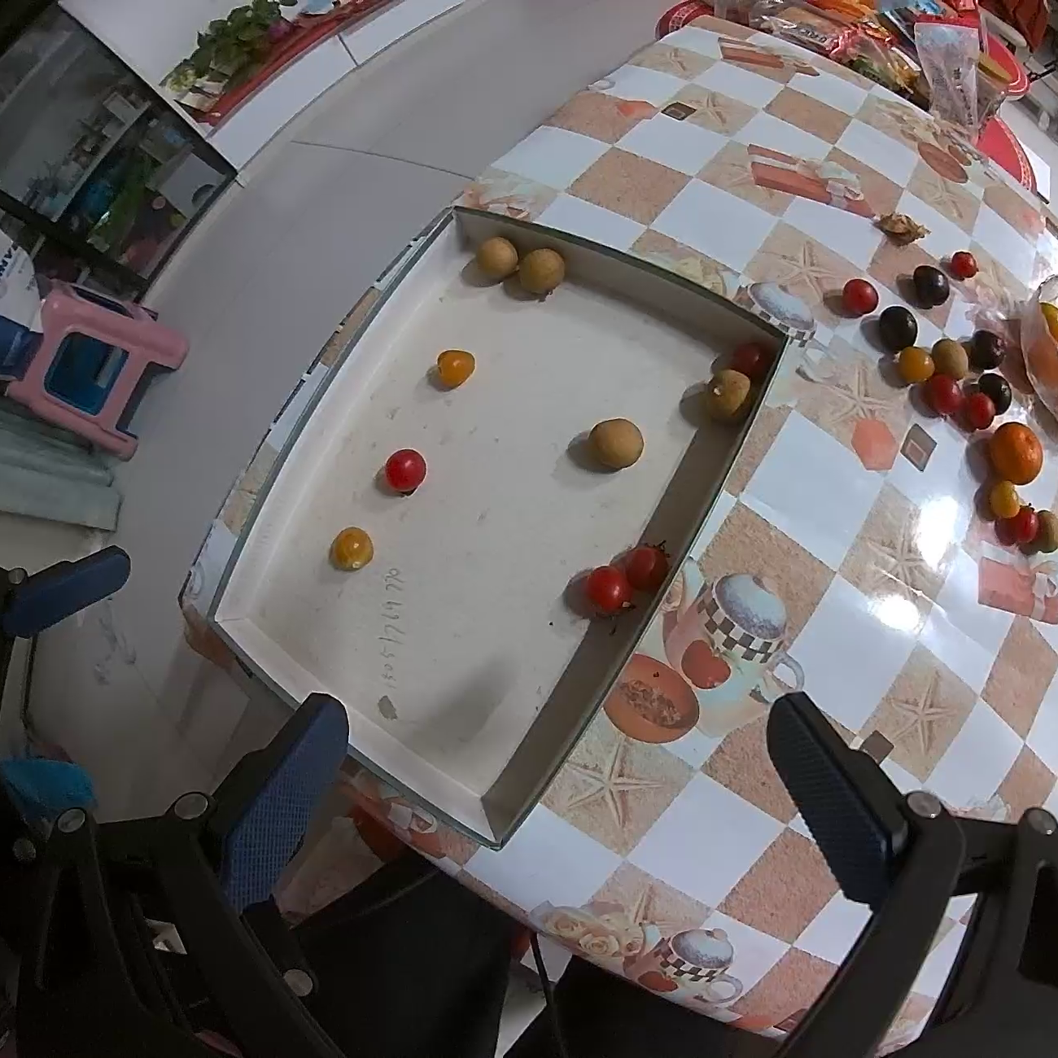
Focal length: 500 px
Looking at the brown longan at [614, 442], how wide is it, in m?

0.024 m.

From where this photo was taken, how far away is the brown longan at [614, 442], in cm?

23.2 cm.

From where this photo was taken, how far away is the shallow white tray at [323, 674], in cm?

26.2 cm.

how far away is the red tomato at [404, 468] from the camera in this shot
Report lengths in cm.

24.5 cm.

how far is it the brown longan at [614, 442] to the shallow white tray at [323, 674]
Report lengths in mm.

205 mm.

